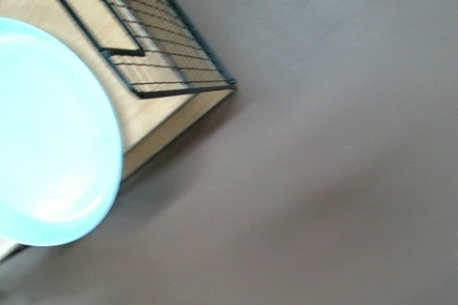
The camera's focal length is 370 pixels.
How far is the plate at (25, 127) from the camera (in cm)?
30.4
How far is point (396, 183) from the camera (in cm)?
44.6
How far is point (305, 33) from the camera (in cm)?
41.4
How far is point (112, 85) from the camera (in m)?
0.297
